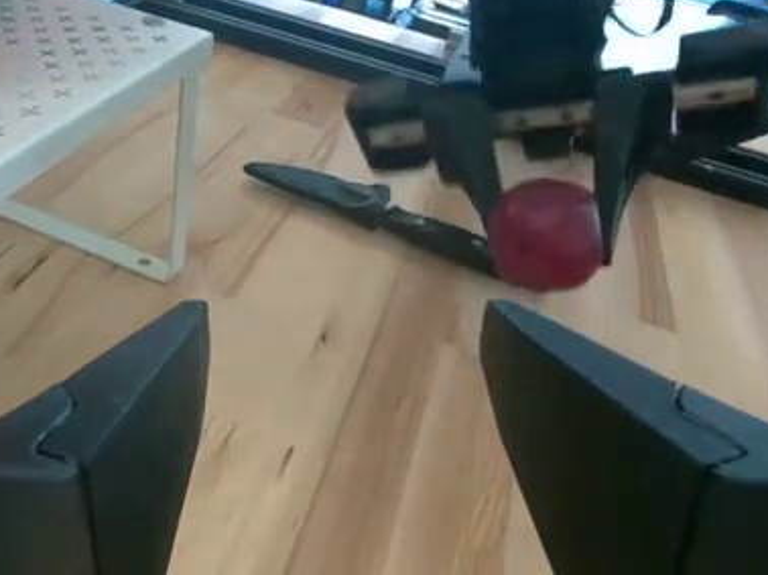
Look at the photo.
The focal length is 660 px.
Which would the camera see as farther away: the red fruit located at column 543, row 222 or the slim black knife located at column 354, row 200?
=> slim black knife
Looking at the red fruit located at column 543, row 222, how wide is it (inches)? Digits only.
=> 1.6
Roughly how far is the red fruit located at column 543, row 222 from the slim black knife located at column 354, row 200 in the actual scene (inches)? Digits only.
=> 7.2
